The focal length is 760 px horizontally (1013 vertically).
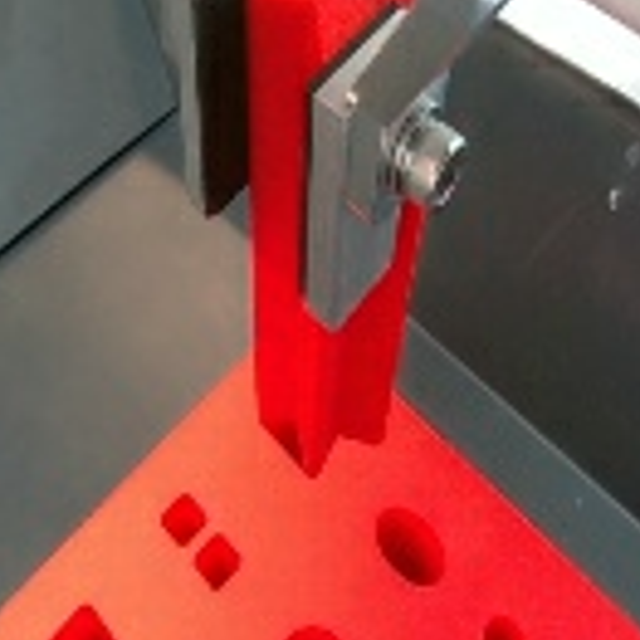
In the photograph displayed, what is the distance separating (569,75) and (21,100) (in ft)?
1.217

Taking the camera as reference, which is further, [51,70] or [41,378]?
[51,70]

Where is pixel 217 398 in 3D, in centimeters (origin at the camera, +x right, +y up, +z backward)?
(-5.6, -3.2, -40.7)

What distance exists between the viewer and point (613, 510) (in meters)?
0.442

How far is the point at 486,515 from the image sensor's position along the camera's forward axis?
380mm

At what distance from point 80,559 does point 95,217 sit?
240mm

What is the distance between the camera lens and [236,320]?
0.501m

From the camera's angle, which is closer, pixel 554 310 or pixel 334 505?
pixel 334 505

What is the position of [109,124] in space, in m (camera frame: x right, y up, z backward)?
(-0.160, 0.111, -0.573)

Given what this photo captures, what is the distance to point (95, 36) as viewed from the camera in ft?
1.857

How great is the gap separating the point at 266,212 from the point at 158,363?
1.109 feet

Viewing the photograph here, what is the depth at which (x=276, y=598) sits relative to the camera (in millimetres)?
353

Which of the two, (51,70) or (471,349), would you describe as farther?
(51,70)

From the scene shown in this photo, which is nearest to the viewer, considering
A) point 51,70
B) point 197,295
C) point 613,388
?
point 613,388

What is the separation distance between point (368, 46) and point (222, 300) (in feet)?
1.288

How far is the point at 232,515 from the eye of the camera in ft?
1.227

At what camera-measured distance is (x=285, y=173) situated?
15.0cm

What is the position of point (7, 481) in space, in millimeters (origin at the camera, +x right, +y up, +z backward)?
(-186, -72, -435)

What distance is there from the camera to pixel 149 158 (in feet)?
1.893

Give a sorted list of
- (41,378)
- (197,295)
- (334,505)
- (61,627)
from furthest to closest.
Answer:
(197,295)
(41,378)
(334,505)
(61,627)

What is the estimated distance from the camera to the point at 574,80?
35.8cm

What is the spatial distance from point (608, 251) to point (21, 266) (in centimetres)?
37.3

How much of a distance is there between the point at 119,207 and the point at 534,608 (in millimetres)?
352
